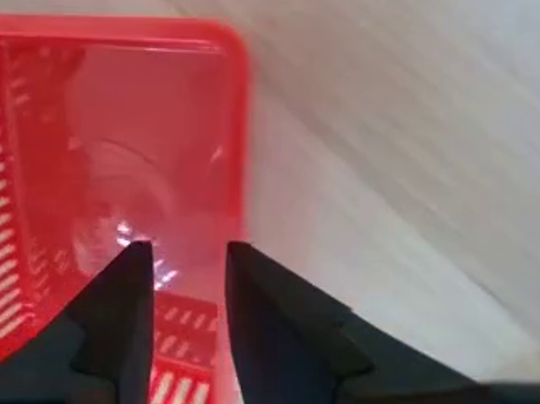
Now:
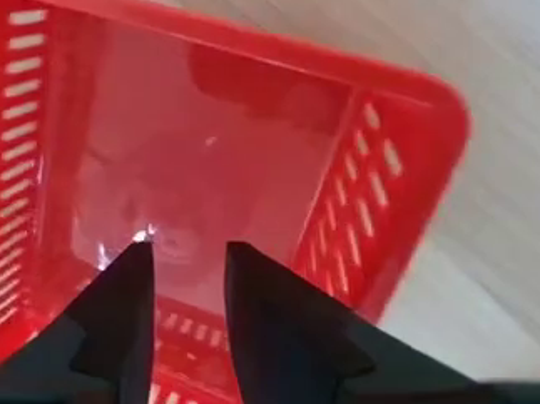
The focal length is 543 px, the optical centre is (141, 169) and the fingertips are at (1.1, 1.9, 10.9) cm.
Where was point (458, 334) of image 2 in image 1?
[450, 324]
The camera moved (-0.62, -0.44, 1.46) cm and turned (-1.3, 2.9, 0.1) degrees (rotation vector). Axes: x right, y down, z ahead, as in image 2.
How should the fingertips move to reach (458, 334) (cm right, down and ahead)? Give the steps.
Same point in image 1: (450, 324)
Lens distortion: small
With the camera's turn undone = (450, 324) rotated by (1.3, -2.9, -0.1) degrees = (413, 306)
Parallax in x = 413 − 458 = -45 px
Pixels from centre = 413 − 141 = 272 px
Depth = (focal length × move right − pixels from centre × move ahead) ÷ parallax = (543 × (-0.62) − 272 × 1.46) ÷ (-45) = (-336.66 − 397.12) ÷ (-45) = -733.78 ÷ (-45) = 16.3 cm
Right of the camera ≈ 9.7 cm
Down from the camera ≈ 5.0 cm
Offset = (right, down, depth) − fingertips = (9.7, 5.0, 16.3) − (1.1, 1.9, 10.9) = (8.6, 3.1, 5.4) cm
Is that point where the fingertips would close? no
